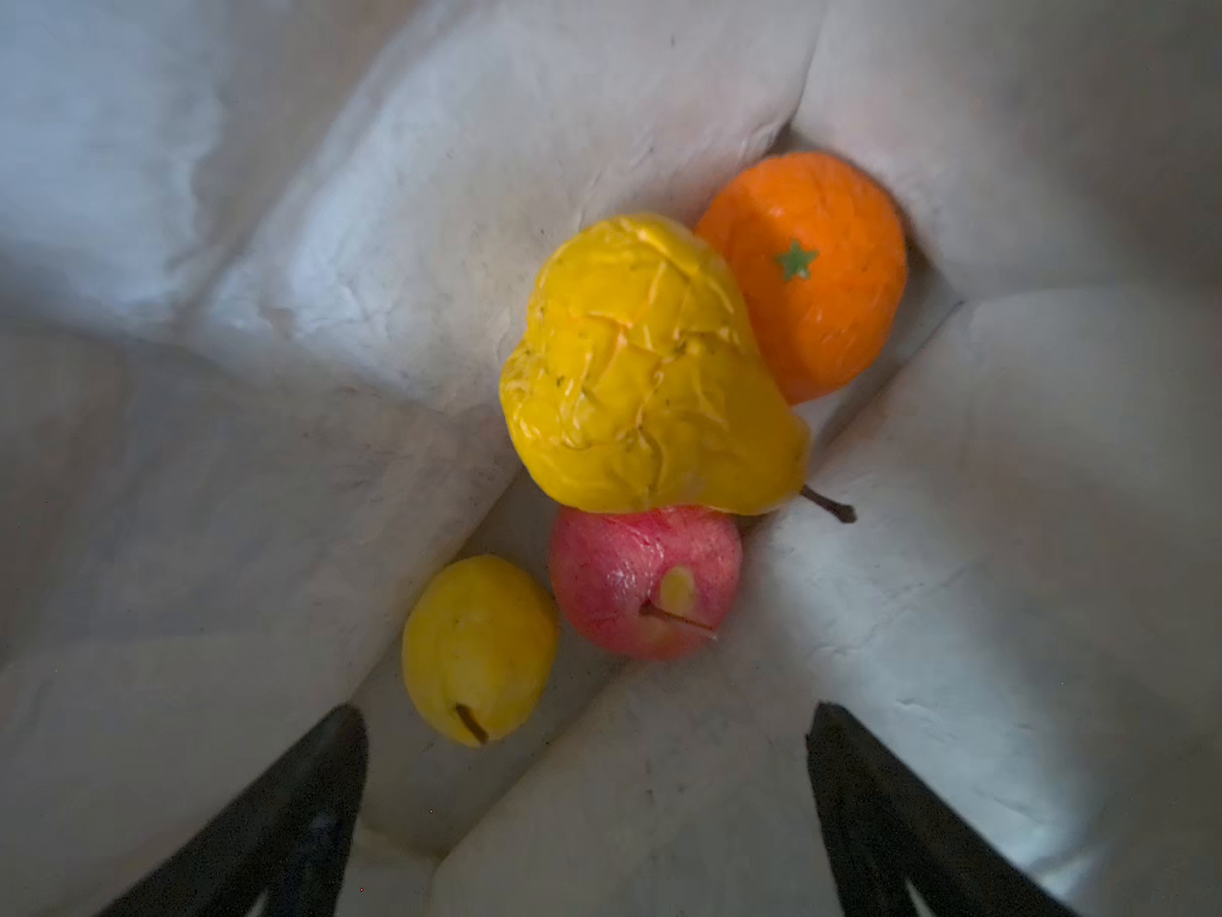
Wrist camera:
**In top-left-origin pixel coordinates, would checking whether the y of the lemon exceeds the y of the pear return true?**
Yes

**Does the pear fail to be farther from the camera than the lemon?**
Yes

**Picture a shutter sliding down over the image from the top. Which gets covered first: the pear or the apple?**
The pear

